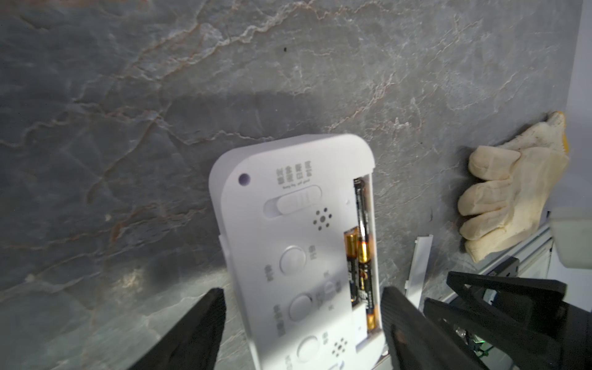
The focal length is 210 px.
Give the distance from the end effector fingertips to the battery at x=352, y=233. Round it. Roughly 4 centimetres.
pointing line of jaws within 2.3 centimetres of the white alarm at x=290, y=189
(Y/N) N.
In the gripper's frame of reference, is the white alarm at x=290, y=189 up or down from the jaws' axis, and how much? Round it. Up: 5 centimetres.
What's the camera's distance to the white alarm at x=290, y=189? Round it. Roughly 8 centimetres.
